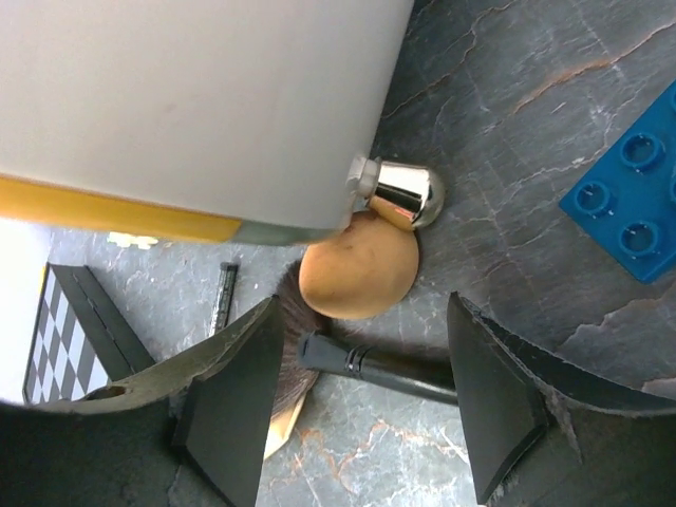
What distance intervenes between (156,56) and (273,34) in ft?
0.072

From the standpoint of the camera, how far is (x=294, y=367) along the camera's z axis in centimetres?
20.9

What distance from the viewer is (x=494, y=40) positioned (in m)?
0.161

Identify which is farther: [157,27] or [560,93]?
[560,93]

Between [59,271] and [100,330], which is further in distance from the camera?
[59,271]

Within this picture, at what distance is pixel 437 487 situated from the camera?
0.158m

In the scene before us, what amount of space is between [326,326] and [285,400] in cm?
3.8

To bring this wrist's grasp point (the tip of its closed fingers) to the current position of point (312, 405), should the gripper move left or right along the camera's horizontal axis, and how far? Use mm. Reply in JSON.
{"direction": "left", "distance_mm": 21}

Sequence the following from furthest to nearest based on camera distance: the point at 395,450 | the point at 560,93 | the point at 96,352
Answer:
1. the point at 96,352
2. the point at 395,450
3. the point at 560,93

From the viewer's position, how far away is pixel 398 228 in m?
0.166

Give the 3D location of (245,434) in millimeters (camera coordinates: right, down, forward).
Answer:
(-20, 41, 103)

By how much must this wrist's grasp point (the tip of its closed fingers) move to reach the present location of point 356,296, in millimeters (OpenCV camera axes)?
(-2, -3, 7)

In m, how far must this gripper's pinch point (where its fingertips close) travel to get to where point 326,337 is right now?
0.058

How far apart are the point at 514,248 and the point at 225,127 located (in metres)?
0.104

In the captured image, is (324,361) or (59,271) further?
(59,271)

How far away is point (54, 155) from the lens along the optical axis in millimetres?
64

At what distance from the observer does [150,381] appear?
0.083 m

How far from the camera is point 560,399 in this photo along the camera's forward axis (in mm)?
65

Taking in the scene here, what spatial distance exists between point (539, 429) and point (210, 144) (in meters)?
0.070

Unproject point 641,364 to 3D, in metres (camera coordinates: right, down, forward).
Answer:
(0.081, 0.030, 0.115)

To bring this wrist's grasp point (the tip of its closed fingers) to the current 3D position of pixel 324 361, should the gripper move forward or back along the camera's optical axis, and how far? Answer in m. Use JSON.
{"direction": "forward", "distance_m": 0.043}

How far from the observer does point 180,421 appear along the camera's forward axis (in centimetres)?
7.0

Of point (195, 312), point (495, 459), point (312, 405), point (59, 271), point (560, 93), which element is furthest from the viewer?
point (59, 271)

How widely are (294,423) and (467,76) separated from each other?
6.80 inches

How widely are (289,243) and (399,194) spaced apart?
0.063 metres

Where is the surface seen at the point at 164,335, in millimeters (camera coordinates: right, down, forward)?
(-130, 62, 354)

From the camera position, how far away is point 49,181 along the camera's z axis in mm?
65
